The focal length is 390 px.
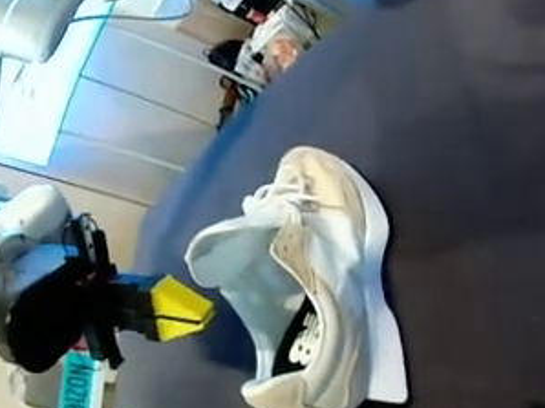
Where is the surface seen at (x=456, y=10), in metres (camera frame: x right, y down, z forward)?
(0.197, -0.226, 0.358)

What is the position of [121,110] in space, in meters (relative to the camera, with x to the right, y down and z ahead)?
(-1.040, -0.688, 2.523)

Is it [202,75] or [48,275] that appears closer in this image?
[48,275]

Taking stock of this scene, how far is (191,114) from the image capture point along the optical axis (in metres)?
2.841

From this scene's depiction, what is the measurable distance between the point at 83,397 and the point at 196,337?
1.368 meters

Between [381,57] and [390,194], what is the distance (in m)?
0.193

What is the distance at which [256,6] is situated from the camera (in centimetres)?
250.3

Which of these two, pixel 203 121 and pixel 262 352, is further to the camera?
pixel 203 121

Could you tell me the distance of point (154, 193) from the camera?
8.085 ft

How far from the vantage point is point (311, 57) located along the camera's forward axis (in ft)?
1.937

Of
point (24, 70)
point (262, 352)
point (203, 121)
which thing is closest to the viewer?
point (262, 352)

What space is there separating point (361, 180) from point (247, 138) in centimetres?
35.2

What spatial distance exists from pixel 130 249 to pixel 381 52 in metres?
2.148

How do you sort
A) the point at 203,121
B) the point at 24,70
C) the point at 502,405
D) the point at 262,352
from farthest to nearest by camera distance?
1. the point at 203,121
2. the point at 24,70
3. the point at 262,352
4. the point at 502,405

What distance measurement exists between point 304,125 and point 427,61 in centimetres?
20.6

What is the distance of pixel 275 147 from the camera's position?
586 mm

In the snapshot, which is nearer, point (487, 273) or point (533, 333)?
point (533, 333)

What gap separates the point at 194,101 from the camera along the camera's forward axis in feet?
9.463

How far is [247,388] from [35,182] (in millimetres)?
2277

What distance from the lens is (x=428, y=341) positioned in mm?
269

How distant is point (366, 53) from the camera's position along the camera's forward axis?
0.468 meters

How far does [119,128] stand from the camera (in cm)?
248.7

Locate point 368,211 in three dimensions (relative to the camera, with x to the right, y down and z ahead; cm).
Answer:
(8.4, 0.5, 33.4)
